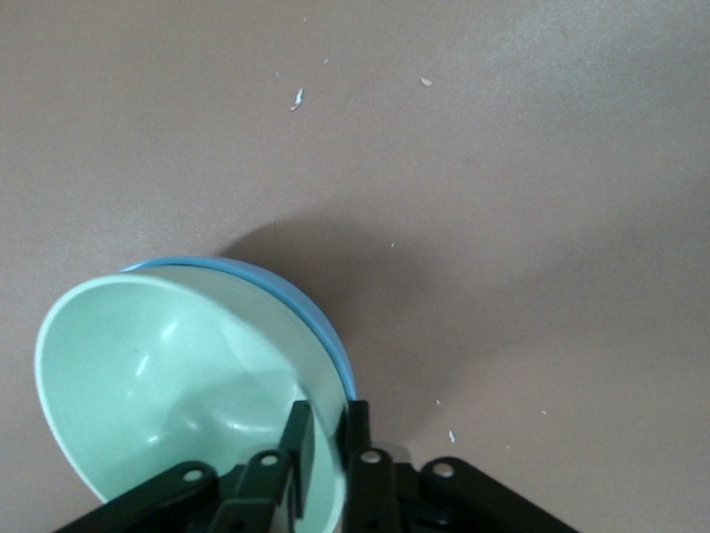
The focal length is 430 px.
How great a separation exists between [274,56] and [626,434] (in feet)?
0.80

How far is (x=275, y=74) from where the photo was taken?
0.19 m

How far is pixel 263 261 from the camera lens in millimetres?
212

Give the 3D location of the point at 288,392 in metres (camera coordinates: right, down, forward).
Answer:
(-0.032, 0.059, 0.202)

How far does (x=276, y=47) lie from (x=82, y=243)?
142 millimetres

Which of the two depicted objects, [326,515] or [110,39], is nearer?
[326,515]

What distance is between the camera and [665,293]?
0.19 meters

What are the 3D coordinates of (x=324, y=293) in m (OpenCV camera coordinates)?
(-0.016, 0.012, 0.211)

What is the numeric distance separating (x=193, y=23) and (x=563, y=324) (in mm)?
219

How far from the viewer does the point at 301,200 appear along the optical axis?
0.667 ft

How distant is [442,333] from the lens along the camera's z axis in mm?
209

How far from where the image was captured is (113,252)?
0.22m

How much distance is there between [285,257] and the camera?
0.689ft

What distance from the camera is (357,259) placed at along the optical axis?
206 millimetres

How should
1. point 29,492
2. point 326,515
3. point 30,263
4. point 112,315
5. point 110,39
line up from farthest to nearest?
point 29,492, point 30,263, point 110,39, point 112,315, point 326,515

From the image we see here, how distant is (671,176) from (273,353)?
0.18 metres

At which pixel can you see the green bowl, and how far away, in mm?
(166, 365), 201 mm
